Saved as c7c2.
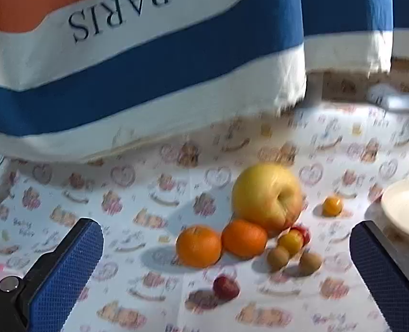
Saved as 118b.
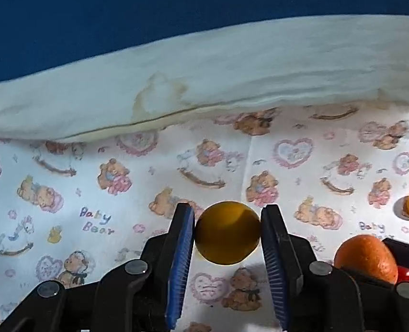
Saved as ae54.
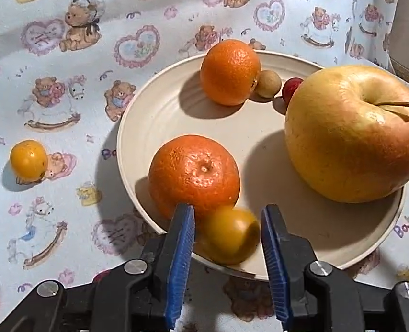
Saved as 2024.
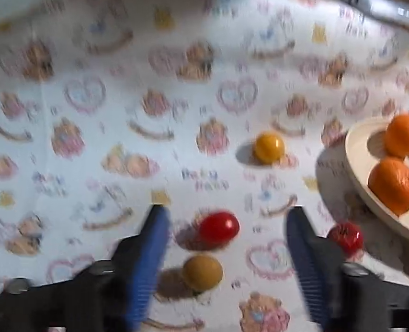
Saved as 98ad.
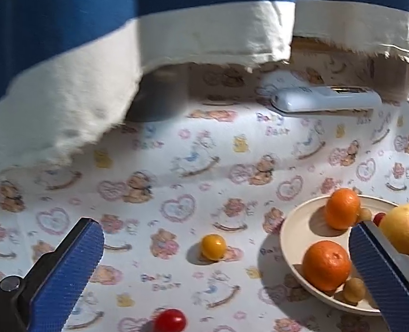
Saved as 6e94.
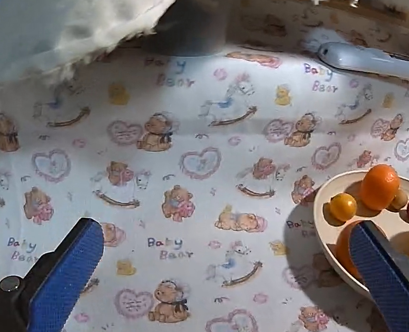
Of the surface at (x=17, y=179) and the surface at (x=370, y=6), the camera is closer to the surface at (x=17, y=179).
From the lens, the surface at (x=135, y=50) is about 20 cm away.
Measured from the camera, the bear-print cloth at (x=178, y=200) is 27 cm away.
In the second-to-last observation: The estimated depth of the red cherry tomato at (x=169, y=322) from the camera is 22 cm.
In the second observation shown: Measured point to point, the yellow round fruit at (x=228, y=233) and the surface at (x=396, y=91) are 10 cm apart.
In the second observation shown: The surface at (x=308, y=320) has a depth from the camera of 7 cm.
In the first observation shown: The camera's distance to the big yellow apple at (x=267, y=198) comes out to 33 cm.
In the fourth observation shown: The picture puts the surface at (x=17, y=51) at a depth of 19 cm.
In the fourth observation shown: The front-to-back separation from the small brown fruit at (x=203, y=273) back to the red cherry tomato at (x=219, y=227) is 3 cm.
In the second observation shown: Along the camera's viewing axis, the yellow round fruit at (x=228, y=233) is 12 cm out.
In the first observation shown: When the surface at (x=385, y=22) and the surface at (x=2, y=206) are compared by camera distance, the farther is the surface at (x=2, y=206).
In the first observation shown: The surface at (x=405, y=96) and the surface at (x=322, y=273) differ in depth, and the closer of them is the surface at (x=322, y=273).
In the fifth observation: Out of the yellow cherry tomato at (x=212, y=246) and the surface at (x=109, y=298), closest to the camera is the surface at (x=109, y=298).
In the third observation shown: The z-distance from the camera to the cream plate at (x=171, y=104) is 22 cm.
